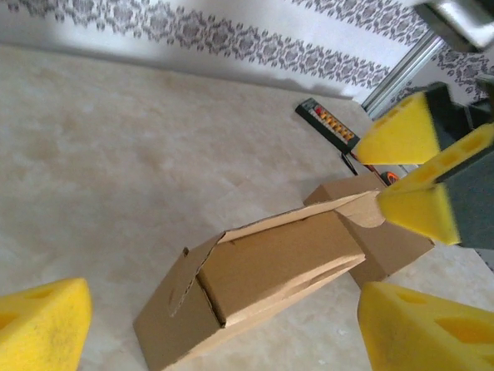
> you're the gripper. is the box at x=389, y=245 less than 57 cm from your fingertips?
Yep.
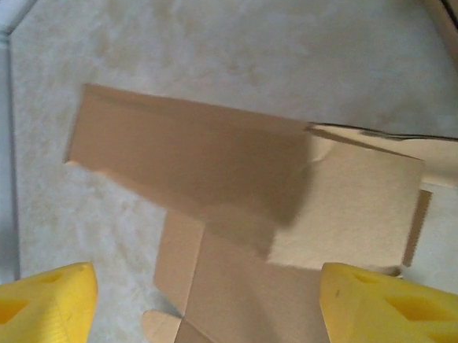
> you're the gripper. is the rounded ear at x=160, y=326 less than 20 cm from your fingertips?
Nope.
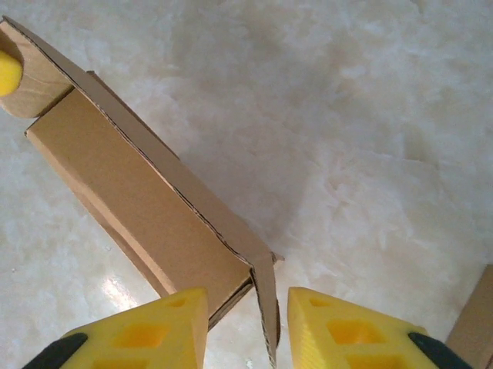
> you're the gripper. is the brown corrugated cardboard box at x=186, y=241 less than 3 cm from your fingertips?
Nope.
